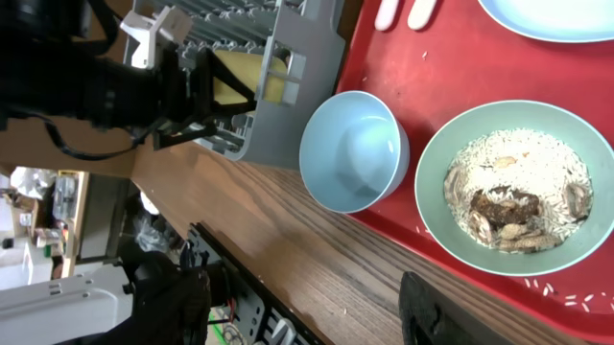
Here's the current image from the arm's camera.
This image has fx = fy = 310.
Input: How far is it from the spot at pixel <191, 181> over to the spot at pixel <287, 67>? Give it in inches. A rough figure will do. Tell me briefly.
Output: The distance is about 14 inches.
Input: is the camera less than 1.9 inches away from the spot at pixel <437, 314>
True or false?
Output: False
Input: The spot at pixel <254, 128> and the spot at pixel <242, 312>: which of them is farther from the lens? Tell me briefly.
Output: It's the spot at pixel <242, 312>.
Input: Please identify which of the spot at pixel <191, 181> and the spot at pixel <67, 158> is nearest the camera. Tell me briefly.
Output: The spot at pixel <191, 181>.
Input: Estimate the distance that separates the spot at pixel <67, 158> and the spot at pixel <342, 98>. Give it in inches. A rough figure will do. Tell me briefly.
Output: Just about 30 inches.
Input: What is the Euclidean distance between the spot at pixel <254, 128> and the spot at pixel <242, 312>? Give it in inches. A rough figure will do. Tell me briefly.
Output: Close to 10 inches.
